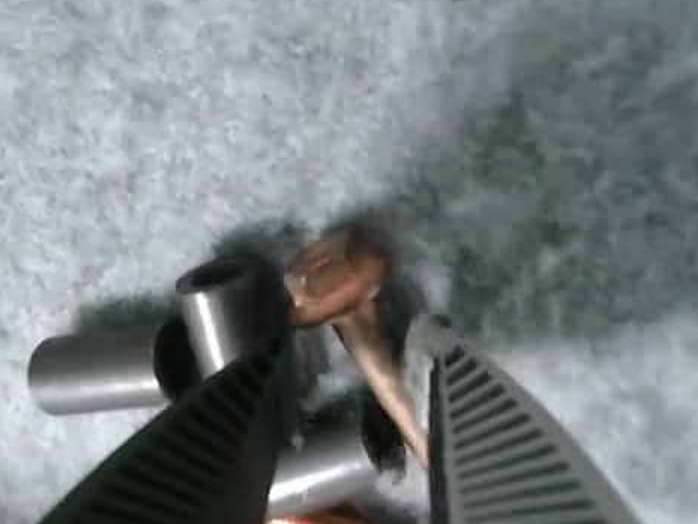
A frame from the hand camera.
Find the depth of point <494, 410>.
about 4.0 in
How do the bolt at <332, 281> and point <2, 476> compare, which is closer to the camera?
the bolt at <332, 281>
depth of point <440, 271>
about 5.0 in
